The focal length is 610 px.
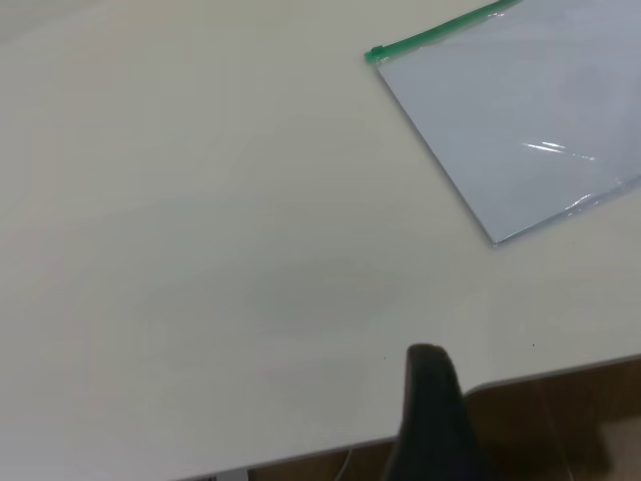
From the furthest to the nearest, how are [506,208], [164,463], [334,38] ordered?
[334,38]
[506,208]
[164,463]

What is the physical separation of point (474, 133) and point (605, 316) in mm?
192

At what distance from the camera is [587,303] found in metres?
0.486

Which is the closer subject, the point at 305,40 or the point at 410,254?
the point at 410,254

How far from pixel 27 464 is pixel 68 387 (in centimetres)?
6.0

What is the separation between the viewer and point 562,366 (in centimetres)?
46.8

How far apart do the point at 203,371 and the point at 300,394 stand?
0.257 feet

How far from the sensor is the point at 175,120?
581 millimetres

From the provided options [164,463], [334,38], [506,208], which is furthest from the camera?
[334,38]

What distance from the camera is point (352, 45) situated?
0.608 m

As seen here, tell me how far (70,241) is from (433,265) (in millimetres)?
310

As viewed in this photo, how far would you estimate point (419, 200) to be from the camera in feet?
1.744

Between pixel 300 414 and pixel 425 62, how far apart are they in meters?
0.349

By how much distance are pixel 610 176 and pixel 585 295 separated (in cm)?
11.3

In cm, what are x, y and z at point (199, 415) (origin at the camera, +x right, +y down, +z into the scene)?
(-9.6, 12.7, 46.5)

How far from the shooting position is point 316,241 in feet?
1.709

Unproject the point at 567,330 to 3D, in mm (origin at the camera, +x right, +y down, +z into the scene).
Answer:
(186, 64, 478)

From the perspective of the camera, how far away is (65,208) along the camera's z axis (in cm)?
54.7

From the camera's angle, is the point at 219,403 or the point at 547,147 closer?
the point at 219,403

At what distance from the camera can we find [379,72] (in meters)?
0.591

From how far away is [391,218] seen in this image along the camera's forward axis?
1.726 feet

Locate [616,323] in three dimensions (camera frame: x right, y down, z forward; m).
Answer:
(0.223, 0.058, 0.479)
